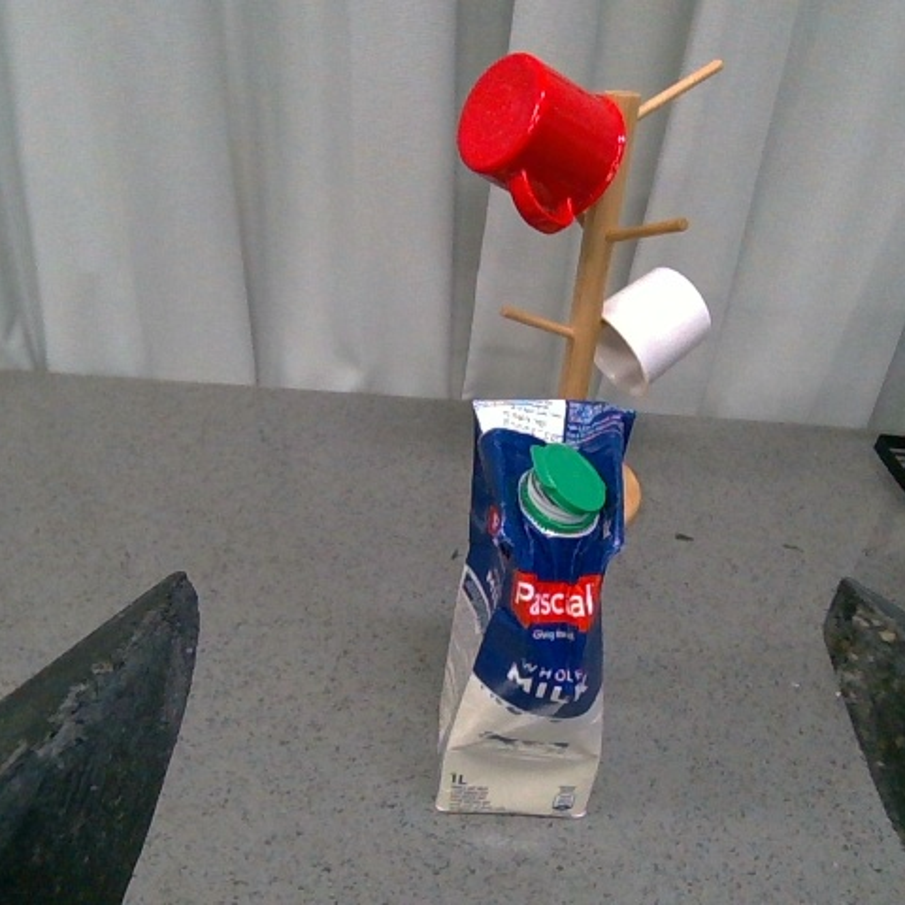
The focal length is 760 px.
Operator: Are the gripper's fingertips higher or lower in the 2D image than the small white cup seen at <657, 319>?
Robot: Lower.
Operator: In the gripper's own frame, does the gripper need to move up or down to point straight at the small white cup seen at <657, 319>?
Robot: Down.
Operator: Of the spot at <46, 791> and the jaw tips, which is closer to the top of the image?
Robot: The jaw tips.
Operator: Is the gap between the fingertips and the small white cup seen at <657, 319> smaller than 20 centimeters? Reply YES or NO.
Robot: NO.
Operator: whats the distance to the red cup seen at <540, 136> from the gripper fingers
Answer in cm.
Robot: 35.0 centimeters.
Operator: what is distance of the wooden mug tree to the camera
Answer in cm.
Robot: 47.4 centimeters.
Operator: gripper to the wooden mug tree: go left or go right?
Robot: Right.
